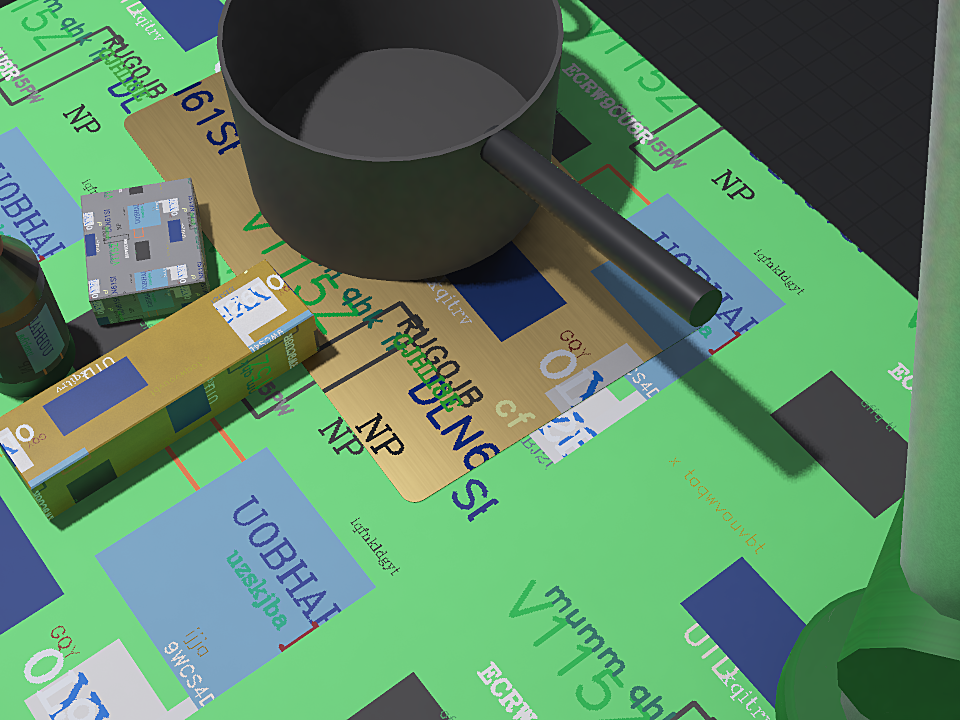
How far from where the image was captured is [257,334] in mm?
808

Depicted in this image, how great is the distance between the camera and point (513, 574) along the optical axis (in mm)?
772

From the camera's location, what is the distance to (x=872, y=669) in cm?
57.4

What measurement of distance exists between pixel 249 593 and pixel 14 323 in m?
0.193

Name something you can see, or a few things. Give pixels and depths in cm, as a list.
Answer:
- box (156,388): 78.9 cm

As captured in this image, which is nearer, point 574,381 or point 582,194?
point 582,194

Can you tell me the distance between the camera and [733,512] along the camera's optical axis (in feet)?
2.597

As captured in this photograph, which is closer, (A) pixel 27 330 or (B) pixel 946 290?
(B) pixel 946 290

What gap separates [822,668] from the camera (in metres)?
0.707

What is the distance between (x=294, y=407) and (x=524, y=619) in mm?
184

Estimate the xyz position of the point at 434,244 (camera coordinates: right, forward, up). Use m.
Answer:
(-0.027, 0.848, 0.068)

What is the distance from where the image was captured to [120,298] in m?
0.839

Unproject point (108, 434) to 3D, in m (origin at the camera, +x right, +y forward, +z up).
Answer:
(-0.200, 0.773, -0.040)

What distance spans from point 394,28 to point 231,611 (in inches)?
16.23

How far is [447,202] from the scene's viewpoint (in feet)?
2.679

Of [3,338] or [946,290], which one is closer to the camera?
[946,290]

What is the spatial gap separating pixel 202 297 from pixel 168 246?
5.4 cm

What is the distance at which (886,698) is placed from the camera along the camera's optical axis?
58.8 cm
